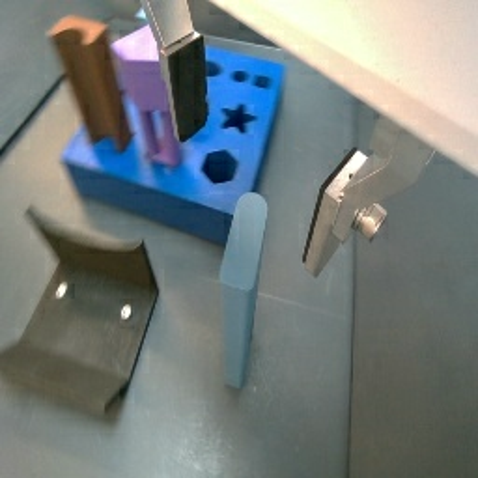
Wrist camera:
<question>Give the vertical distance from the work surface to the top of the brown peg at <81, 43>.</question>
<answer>14.9 cm</answer>
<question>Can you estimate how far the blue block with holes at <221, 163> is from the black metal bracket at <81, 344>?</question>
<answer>21.5 cm</answer>
